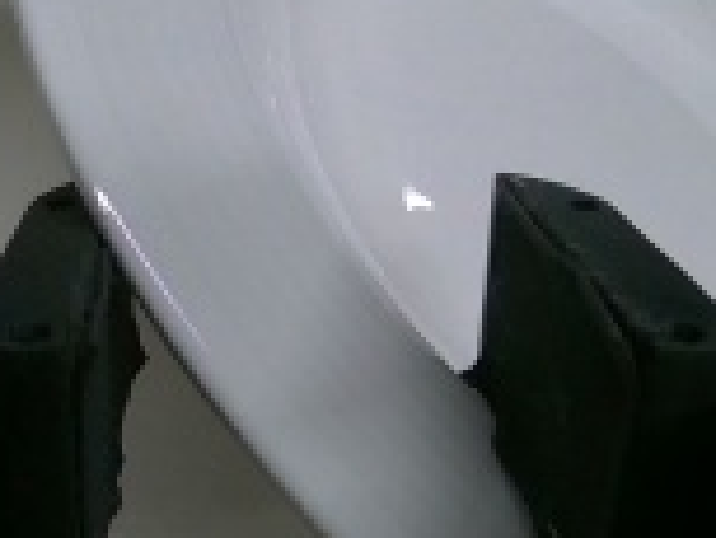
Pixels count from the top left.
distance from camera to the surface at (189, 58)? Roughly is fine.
10 cm
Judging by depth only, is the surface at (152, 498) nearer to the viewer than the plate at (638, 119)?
Yes
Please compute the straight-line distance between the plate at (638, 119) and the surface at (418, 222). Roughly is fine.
6 cm
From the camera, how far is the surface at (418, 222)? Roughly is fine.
15 cm
